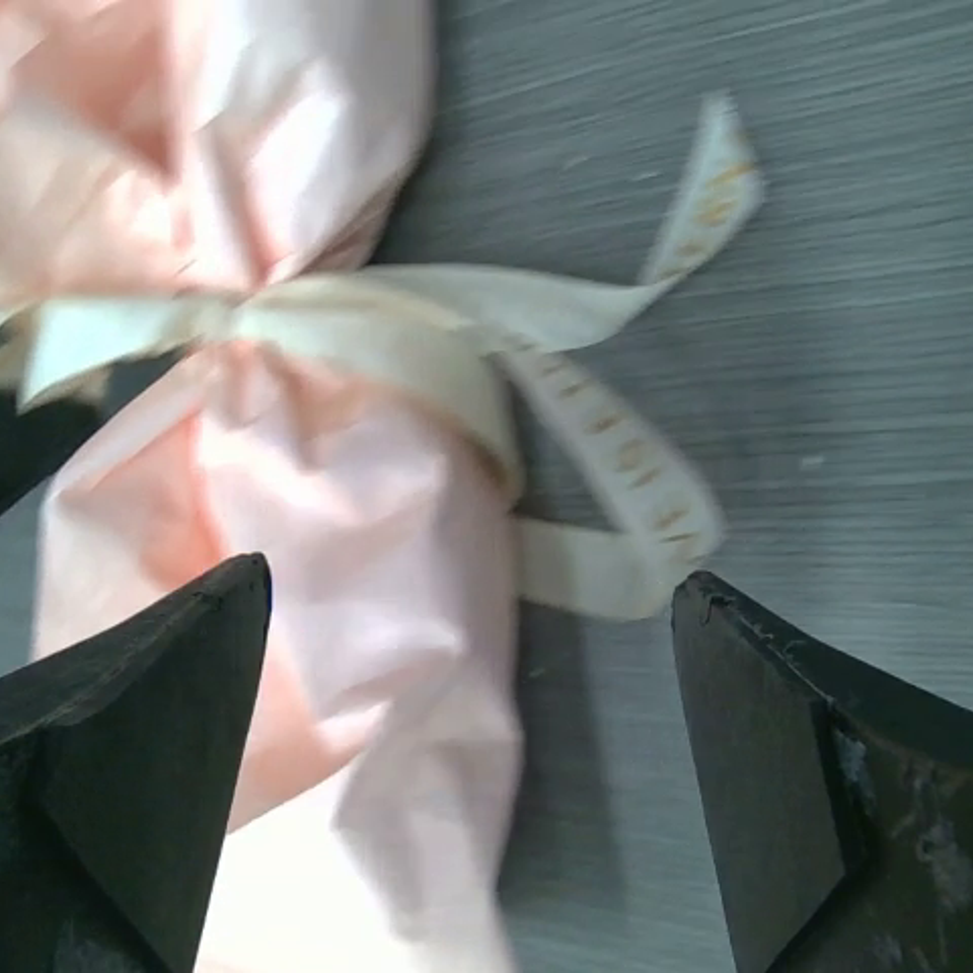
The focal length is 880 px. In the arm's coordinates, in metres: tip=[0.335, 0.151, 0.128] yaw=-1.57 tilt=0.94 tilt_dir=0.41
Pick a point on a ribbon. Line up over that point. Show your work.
Ribbon: at (404, 325)
Going straight down, the gripper lands at: (666, 534)
Offset right in the picture ≈ -0.055 m
Offset up in the picture ≈ 0.056 m
Picture right, in the arm's axes = (cos(yaw), sin(yaw)) = (cos(-1.57), sin(-1.57)) = (0.001, -1.000)
Picture up, in the arm's axes = (-sin(yaw), cos(yaw)) = (1.000, 0.001)
Move = offset right · picture right + offset up · picture up = -0.055 · (0.001, -1.000) + 0.056 · (1.000, 0.001) = (0.056, 0.055) m
Target = tip + move = (0.335, 0.151) + (0.056, 0.055) = (0.391, 0.206) m
Distance to move = √(0.056² + 0.055²) = 0.078 m
Lined up to begin with (within 0.02 m)? 0.078 ≥ 0.02, so no
